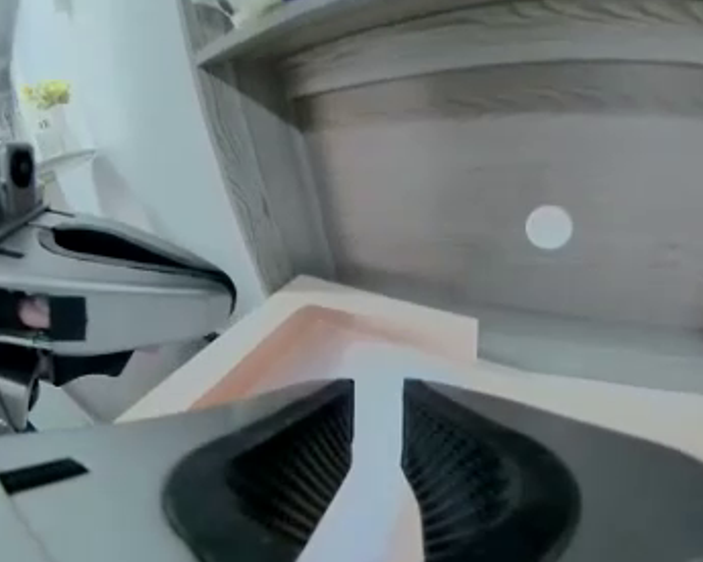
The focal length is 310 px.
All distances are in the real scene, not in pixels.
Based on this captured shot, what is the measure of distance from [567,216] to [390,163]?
0.673 ft

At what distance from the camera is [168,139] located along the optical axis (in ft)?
2.01

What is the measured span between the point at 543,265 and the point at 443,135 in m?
0.18

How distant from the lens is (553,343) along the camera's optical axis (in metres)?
0.30

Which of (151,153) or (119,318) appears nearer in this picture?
(119,318)

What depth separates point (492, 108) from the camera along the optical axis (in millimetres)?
244

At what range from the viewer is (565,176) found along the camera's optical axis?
0.24m

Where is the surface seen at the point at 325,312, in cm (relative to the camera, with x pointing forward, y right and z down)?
(35.7, -3.0, 3.6)

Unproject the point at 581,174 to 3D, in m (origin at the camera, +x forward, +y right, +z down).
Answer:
(0.232, 0.216, -0.095)

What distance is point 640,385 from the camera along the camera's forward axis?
0.22m

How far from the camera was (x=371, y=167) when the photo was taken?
358mm

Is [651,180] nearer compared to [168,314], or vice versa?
[168,314]

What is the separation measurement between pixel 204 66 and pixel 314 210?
23.4cm

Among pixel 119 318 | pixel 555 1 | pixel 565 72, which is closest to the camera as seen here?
pixel 119 318

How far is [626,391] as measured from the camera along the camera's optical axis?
0.22 meters

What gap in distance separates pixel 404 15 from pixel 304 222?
0.28m

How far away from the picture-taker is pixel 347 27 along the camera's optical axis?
22.8 cm

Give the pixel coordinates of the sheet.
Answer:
(359, 544)
